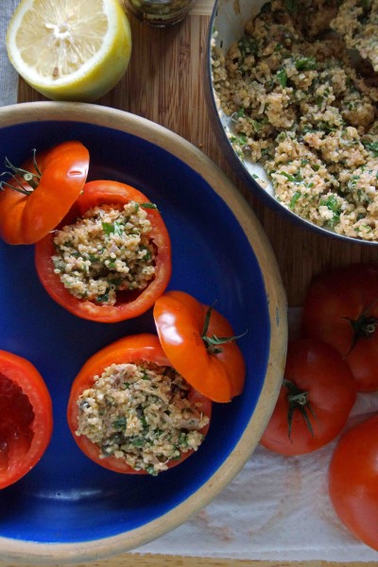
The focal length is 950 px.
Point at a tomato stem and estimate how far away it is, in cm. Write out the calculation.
Pixel: (298, 404)
Edge pixels: (290, 380), (313, 437)
Apparent size = √((313 − 290)² + (437 − 380)²) = 61 px
True size ≈ 3.6 cm
Depth = focal length × true size / apparent size = 950 × 3.6 / 61 = 56.1 cm
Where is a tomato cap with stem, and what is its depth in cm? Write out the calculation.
Pixel: (199, 345)
Edge pixels: (163, 294), (235, 395)
Apparent size = √((235 − 163)² + (395 − 294)²) = 124 px
True size ≈ 6.8 cm
Depth = focal length × true size / apparent size = 950 × 6.8 / 124 = 52.1 cm
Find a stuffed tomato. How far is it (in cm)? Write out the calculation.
Pixel: (135, 409)
Edge pixels: (84, 364), (190, 455)
Apparent size = √((190 − 84)² + (455 − 364)²) = 140 px
True size ≈ 7.9 cm
Depth = focal length × true size / apparent size = 950 × 7.9 / 140 = 53.6 cm
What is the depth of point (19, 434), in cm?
55.4
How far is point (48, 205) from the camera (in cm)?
51.2
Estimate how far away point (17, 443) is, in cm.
55.0
